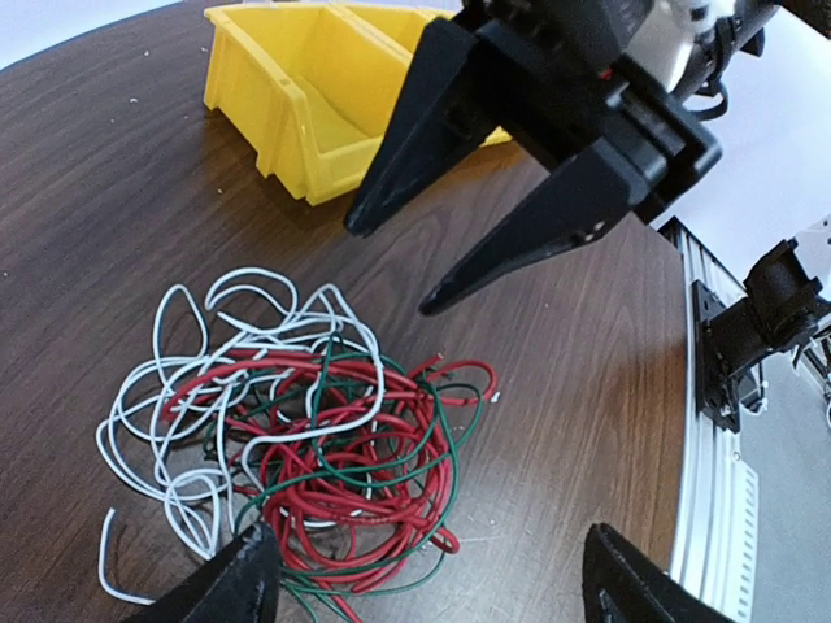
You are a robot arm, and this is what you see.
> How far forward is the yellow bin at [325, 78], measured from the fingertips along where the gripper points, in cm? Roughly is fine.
I'd say 34cm.
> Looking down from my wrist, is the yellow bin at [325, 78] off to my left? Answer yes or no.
yes
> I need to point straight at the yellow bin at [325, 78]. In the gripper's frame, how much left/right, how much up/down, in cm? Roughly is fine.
Shift 10cm left and 15cm up.
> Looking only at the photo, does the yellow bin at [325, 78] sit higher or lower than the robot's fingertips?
In the photo, the yellow bin at [325, 78] appears higher than the robot's fingertips.
